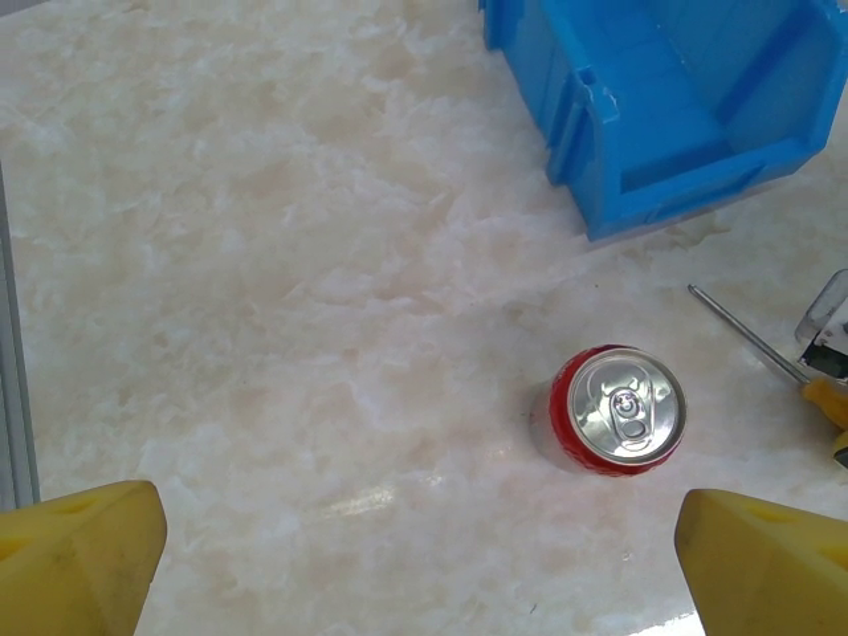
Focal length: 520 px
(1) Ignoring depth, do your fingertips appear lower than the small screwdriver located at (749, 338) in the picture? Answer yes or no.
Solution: Yes
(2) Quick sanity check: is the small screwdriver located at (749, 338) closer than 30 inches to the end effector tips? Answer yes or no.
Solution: Yes
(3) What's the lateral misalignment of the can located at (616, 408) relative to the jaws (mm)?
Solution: Right by 92 millimeters
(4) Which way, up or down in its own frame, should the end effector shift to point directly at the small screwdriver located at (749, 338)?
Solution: Down
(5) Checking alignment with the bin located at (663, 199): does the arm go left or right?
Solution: Right
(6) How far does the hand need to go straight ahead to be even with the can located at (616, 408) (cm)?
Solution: Approx. 13.2 centimeters
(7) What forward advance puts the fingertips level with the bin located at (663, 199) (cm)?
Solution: Approx. 26.4 centimeters
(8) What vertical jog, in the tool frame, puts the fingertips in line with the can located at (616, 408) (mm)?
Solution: Down by 71 millimeters
